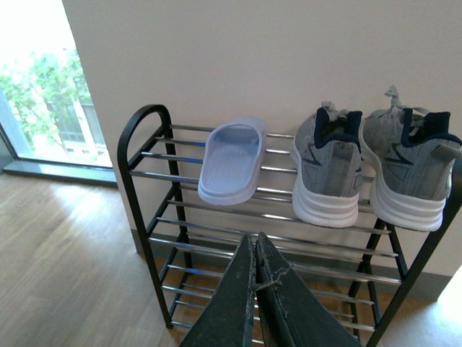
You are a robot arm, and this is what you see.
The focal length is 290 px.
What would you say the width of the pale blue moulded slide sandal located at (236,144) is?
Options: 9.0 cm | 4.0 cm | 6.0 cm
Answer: 9.0 cm
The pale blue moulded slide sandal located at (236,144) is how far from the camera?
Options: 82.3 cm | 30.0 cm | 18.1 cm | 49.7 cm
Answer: 49.7 cm
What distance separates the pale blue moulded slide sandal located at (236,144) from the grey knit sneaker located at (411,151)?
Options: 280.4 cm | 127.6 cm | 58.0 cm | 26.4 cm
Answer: 26.4 cm
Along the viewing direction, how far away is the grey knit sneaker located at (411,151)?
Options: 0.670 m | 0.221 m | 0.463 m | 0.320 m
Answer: 0.320 m
